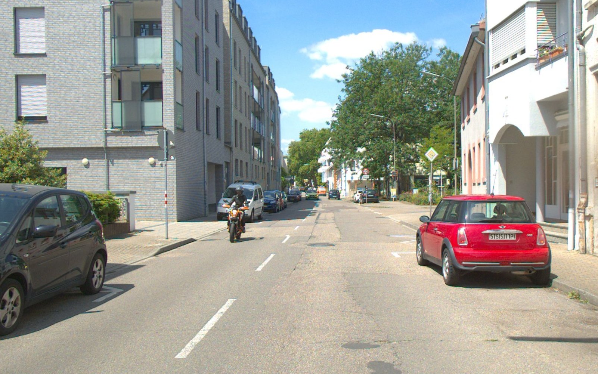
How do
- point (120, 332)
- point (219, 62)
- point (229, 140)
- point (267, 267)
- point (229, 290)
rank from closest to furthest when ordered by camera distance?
point (120, 332) < point (229, 290) < point (267, 267) < point (219, 62) < point (229, 140)

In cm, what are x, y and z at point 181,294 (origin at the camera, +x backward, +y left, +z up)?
(-925, 178, -157)

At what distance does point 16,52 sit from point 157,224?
32.7ft

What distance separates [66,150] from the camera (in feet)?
91.3

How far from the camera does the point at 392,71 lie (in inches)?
2669

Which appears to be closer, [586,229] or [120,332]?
[120,332]

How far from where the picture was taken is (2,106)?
27438 mm

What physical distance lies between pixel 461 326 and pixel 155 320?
146 inches

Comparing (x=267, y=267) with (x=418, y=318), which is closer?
(x=418, y=318)

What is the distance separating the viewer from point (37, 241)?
7.67 metres

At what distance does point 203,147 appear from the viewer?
33935 mm

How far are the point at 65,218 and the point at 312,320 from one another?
392 centimetres

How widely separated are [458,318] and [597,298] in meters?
2.22

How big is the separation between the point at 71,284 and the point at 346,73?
64.2m

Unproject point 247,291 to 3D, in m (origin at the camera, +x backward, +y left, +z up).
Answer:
(-9.38, 0.80, -1.55)

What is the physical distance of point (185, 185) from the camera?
2938 cm

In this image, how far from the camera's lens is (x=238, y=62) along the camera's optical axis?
4808 centimetres

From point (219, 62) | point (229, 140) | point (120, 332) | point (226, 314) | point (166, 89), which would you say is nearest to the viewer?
point (120, 332)

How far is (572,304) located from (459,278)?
1.90m

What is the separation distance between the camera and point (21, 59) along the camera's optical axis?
90.8 ft

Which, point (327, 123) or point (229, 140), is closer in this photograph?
point (229, 140)

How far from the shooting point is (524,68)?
15482mm

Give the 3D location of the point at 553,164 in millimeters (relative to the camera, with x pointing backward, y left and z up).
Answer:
(-17785, -7621, 625)
